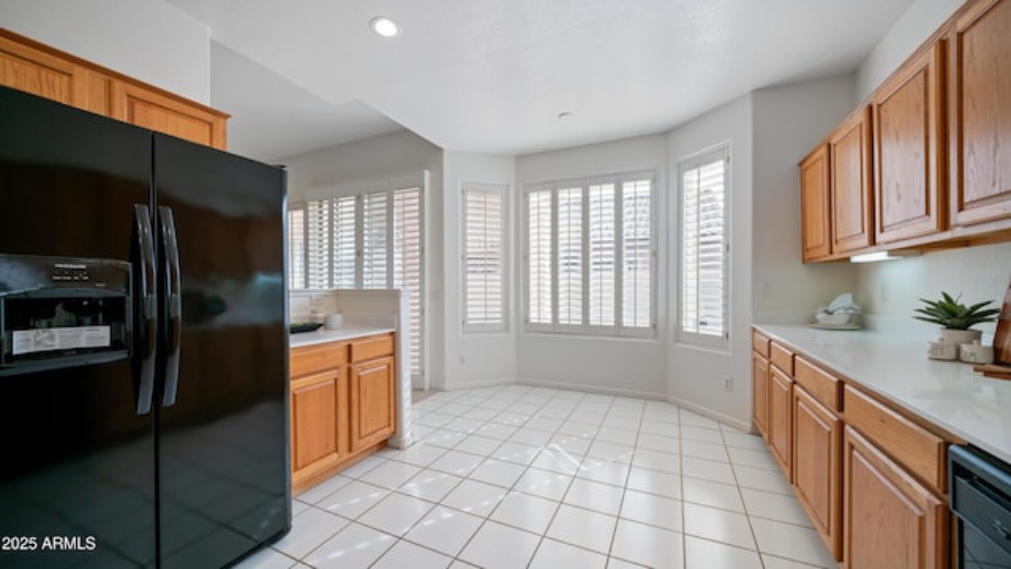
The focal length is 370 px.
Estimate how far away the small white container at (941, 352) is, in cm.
149.6
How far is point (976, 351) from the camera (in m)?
1.420
